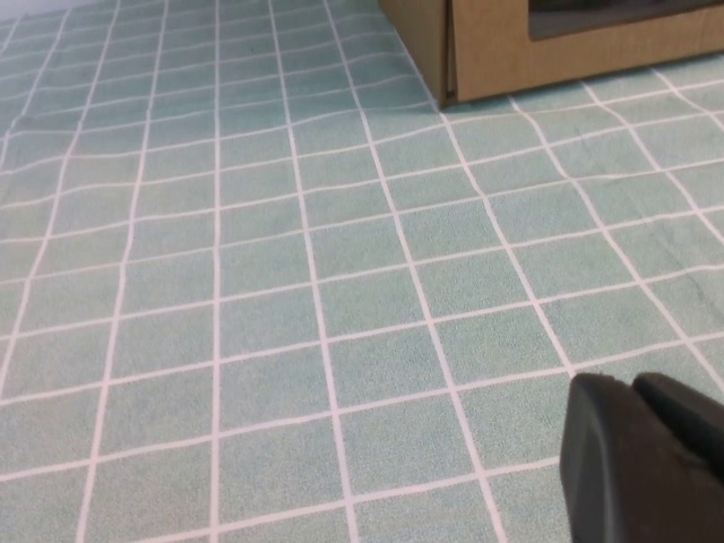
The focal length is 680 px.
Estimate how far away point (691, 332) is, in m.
0.281
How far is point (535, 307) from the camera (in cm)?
30.1
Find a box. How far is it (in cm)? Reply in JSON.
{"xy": [473, 50], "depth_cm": 40.4}
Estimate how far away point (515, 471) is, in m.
0.243
